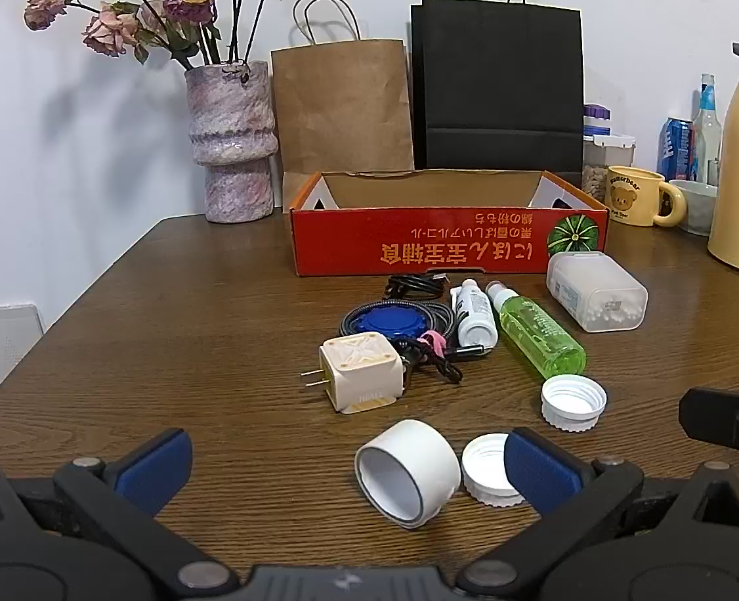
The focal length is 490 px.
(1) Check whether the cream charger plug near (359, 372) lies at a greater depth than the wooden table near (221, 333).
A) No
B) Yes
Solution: A
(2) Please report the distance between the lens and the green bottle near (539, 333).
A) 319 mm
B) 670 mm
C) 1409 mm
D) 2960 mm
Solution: A
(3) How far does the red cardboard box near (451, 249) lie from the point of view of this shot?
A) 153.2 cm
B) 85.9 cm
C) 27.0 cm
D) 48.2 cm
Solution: D
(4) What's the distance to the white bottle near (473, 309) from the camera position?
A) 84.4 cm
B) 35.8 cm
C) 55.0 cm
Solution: B
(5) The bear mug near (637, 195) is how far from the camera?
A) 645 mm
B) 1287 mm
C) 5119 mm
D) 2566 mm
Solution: A
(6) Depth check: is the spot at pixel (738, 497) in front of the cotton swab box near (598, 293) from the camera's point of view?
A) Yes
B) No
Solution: A
